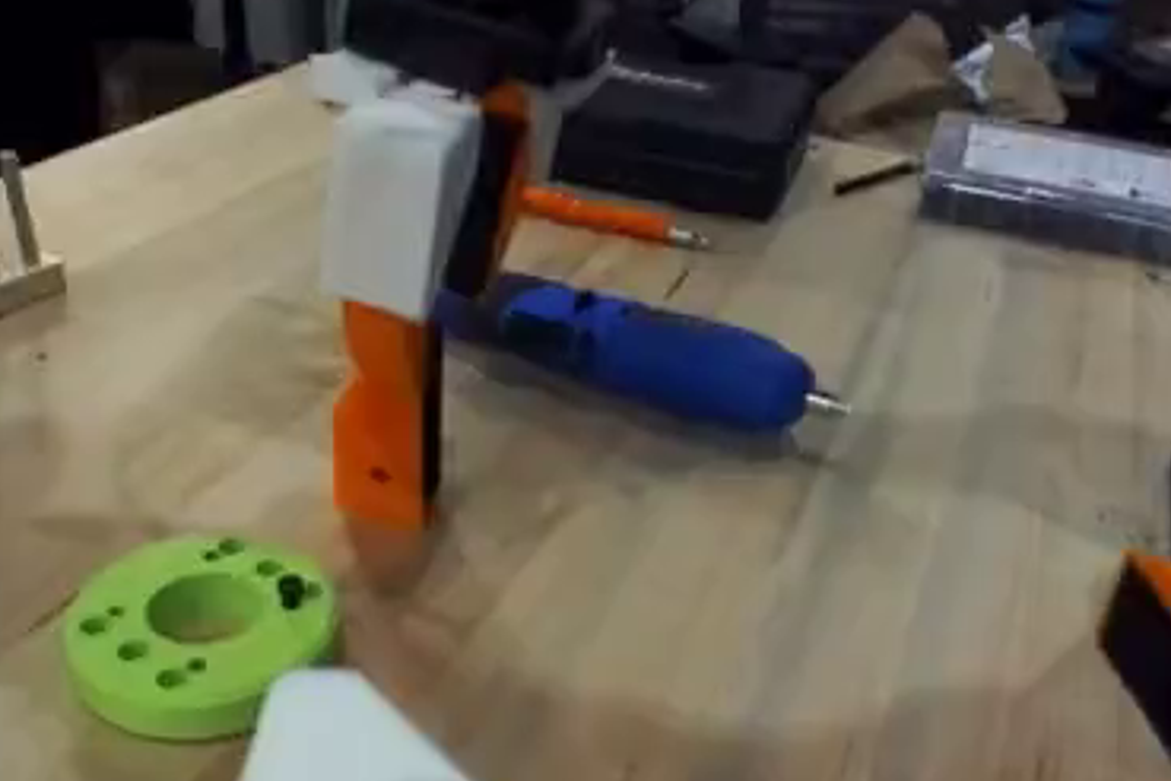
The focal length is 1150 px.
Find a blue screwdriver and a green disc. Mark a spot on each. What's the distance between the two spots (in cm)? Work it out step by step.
Blue screwdriver: at (668, 360), depth ≈ 53.5 cm
Green disc: at (211, 614), depth ≈ 40.8 cm
Offset in the image plane ≈ 20.3 cm
Depth offset = 53.5 - 40.8 = 12.7 cm
Total distance = √(offset in the image plane² + depth offset²) = √(20.3² + 12.7²) = 23.9 cm
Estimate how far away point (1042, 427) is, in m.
0.585
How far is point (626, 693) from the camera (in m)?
0.403
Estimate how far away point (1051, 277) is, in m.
0.746
